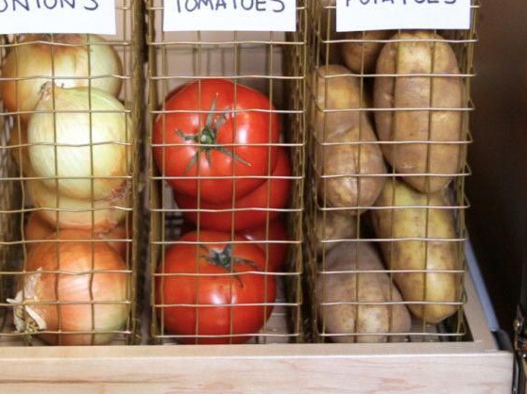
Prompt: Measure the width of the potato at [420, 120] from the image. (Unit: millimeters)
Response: 60 millimeters

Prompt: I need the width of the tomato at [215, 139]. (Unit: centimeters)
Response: 8.9 centimeters

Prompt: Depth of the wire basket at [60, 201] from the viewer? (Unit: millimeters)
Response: 883 millimeters

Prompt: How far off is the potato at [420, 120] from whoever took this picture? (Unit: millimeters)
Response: 852 millimeters

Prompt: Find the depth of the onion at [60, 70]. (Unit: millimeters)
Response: 891 millimeters

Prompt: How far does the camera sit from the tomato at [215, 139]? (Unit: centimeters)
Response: 86.0 centimeters

